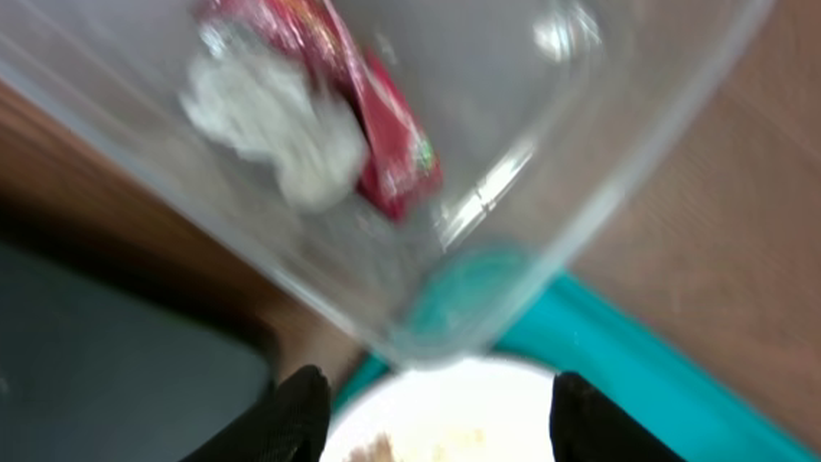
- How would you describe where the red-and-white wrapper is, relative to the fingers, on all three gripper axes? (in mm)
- left by 60 mm, then up by 61 mm, then forward by 137 mm
